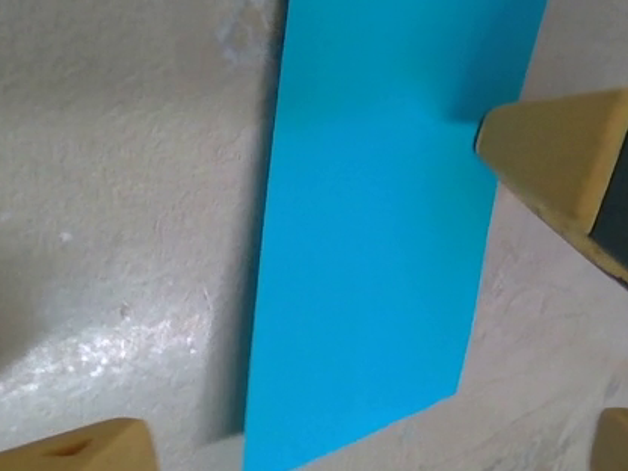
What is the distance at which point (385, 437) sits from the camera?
0.634 feet

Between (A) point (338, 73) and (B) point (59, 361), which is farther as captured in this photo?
(A) point (338, 73)

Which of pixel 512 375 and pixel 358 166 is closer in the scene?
pixel 358 166

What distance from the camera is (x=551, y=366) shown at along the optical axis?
272 mm

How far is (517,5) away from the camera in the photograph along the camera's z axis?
173 millimetres

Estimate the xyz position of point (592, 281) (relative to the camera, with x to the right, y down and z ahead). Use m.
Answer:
(0.136, 0.022, 0.277)

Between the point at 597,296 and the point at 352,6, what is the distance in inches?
8.70

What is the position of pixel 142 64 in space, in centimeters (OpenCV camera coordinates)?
(-3.0, -3.0, 10.6)

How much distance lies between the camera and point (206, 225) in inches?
4.89

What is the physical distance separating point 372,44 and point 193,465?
0.108 meters

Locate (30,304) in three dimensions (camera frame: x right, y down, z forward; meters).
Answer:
(-0.049, 0.012, 0.106)

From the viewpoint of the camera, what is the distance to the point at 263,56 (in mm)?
121

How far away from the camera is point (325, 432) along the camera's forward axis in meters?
0.171

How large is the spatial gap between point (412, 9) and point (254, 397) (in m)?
0.104

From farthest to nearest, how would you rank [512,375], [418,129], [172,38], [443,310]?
[512,375], [443,310], [418,129], [172,38]

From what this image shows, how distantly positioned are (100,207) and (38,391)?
0.035 meters

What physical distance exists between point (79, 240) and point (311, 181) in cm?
5.4

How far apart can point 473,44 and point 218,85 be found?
8.4 cm

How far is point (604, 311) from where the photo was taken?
300 mm

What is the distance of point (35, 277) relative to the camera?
105mm

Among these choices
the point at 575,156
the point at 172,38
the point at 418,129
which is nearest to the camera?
the point at 172,38

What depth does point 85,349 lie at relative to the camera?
0.115 m

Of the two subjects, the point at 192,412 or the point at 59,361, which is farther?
the point at 192,412
